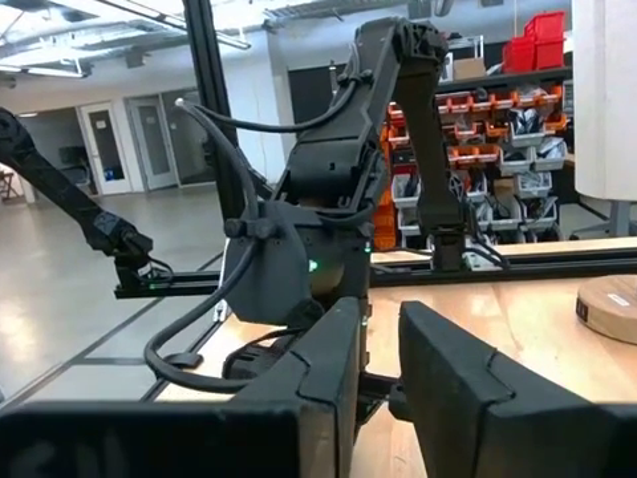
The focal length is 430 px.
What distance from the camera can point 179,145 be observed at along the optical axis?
17.790ft

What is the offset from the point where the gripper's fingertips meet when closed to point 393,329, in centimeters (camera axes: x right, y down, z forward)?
(8.8, 10.5, 47.1)

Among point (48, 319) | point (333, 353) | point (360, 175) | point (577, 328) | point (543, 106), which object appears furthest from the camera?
point (48, 319)

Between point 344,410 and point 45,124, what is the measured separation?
6315 millimetres

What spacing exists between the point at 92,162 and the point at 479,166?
485.8 cm

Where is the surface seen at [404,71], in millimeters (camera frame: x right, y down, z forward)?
(99, -194, 491)

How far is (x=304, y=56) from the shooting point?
5128 millimetres

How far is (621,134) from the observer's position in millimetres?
421

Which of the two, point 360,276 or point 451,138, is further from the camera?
point 451,138

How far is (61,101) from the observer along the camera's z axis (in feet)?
17.514

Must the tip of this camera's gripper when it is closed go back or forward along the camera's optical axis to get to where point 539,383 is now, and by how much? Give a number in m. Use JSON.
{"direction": "back", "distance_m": 0.047}

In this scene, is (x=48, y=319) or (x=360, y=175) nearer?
(x=360, y=175)

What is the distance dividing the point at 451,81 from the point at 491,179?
1.787ft

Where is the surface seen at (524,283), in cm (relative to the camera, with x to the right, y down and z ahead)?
(32.7, 7.1, 66.4)

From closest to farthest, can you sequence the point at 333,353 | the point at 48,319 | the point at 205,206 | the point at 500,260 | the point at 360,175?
the point at 333,353
the point at 360,175
the point at 500,260
the point at 48,319
the point at 205,206

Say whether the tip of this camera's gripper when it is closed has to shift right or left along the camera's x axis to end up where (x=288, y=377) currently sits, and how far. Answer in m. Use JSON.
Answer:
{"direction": "left", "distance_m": 0.019}

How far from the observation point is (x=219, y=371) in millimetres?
540

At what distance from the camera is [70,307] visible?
3.286 m

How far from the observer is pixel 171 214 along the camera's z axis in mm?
4878

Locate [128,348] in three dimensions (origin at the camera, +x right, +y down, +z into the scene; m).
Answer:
(-1.109, 0.640, 2.531)

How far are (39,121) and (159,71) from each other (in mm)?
1569

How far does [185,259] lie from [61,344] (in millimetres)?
1055

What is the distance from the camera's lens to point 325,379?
64 mm

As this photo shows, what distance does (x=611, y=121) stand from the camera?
1.399ft

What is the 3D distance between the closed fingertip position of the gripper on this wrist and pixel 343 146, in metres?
0.223

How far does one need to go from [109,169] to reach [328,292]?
5885 millimetres

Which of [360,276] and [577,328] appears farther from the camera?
[577,328]
